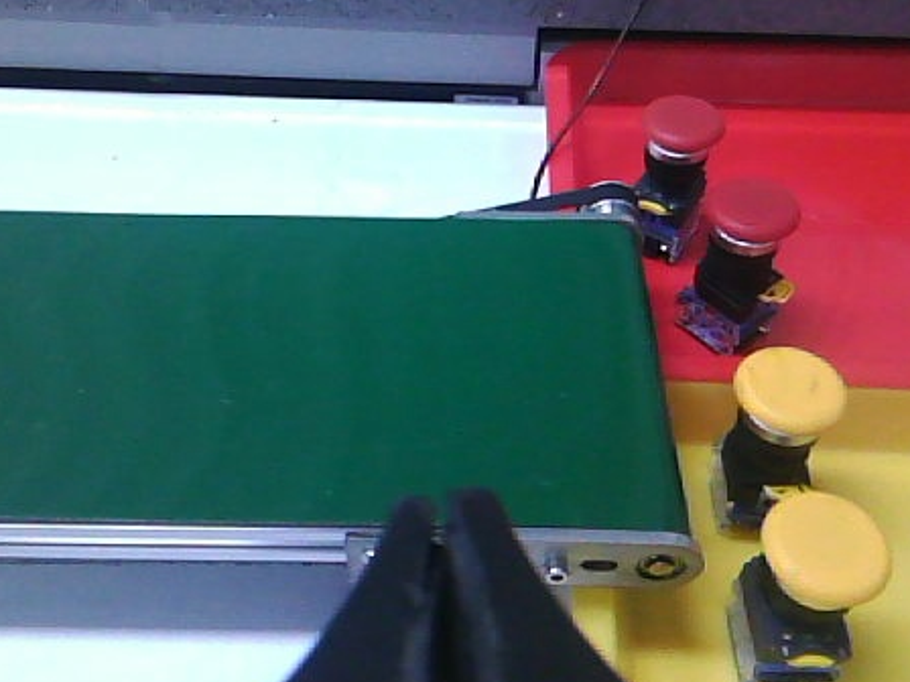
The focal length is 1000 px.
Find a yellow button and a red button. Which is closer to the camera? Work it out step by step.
Yellow button: pixel (823, 547), depth ≈ 30.3 cm
Red button: pixel (683, 124), depth ≈ 45.5 cm
Compare the depths: 30.3 < 45.5
Closer to the camera: yellow button
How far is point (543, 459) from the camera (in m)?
0.337
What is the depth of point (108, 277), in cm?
39.6
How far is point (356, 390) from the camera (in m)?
0.358
